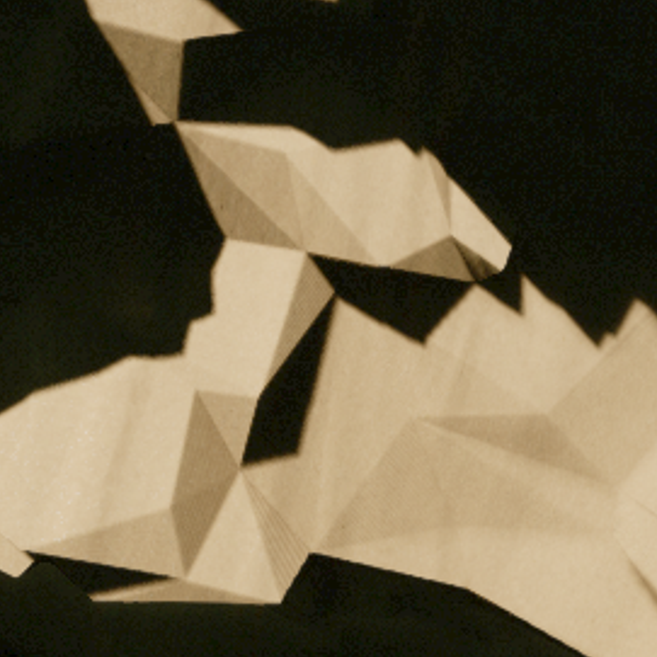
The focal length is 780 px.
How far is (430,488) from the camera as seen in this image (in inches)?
211

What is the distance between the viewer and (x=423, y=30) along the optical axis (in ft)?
15.5

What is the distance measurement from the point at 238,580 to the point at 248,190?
238cm

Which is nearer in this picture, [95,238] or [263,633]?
[95,238]

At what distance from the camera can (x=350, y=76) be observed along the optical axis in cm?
482

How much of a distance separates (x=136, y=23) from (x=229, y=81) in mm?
600

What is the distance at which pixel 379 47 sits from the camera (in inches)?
189

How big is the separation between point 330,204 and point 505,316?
4.62 feet

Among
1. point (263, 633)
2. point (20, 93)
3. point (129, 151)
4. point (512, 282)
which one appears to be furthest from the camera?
point (263, 633)

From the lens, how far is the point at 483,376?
513cm

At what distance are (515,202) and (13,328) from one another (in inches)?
126

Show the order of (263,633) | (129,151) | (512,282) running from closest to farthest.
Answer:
(129,151)
(512,282)
(263,633)

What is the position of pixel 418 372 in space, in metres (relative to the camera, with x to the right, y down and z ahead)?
(0.62, 0.28, 5.14)

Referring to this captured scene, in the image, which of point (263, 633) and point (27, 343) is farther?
point (263, 633)

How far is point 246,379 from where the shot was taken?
15.9 ft

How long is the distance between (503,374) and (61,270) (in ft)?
9.38

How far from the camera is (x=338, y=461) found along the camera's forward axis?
516 centimetres

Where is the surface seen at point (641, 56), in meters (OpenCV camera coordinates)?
(1.84, -1.59, 4.33)

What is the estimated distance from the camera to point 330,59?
4823mm

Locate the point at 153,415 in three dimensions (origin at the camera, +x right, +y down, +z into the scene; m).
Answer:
(-1.01, 0.51, 4.77)

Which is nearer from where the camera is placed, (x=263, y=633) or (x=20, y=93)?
(x=20, y=93)

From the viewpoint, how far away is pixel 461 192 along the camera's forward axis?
195 inches

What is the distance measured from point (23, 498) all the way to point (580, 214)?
381 cm
